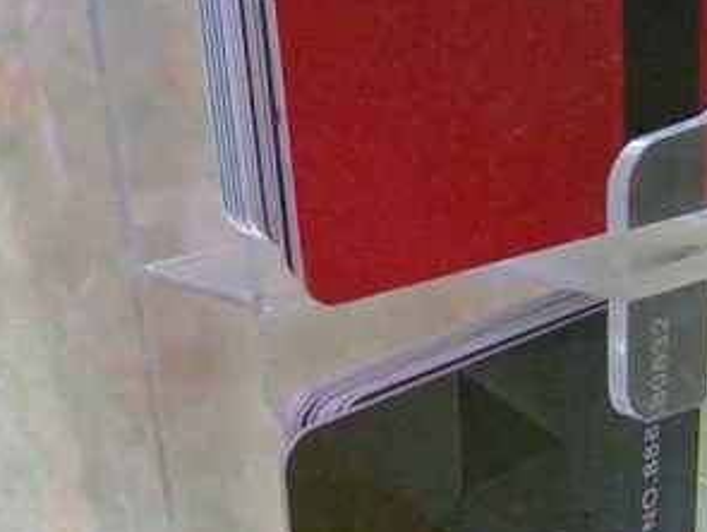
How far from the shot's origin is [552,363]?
3.55 inches

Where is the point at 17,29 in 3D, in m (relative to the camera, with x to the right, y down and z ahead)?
(-0.124, -0.087, 0.347)

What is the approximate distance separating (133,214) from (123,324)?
49 mm

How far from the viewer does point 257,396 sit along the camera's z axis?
28.1 centimetres

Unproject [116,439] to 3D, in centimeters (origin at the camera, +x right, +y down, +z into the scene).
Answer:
(-9.4, 6.9, 37.3)

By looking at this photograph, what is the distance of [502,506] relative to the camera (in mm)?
89

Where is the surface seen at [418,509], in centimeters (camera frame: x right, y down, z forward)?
(0.6, 2.1, 8.2)

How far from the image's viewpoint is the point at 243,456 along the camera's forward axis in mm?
298

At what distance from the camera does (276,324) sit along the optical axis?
26.4cm

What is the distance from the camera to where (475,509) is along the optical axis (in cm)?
8.7

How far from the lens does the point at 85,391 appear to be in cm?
38.7

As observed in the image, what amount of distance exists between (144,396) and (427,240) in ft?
0.892

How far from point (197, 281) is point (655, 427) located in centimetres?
20.6

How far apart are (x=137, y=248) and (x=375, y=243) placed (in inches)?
9.59

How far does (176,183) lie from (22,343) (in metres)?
0.181

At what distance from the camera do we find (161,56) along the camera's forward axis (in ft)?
0.901

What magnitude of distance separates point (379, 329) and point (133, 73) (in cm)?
12.1

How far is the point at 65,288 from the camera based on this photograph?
0.373 metres
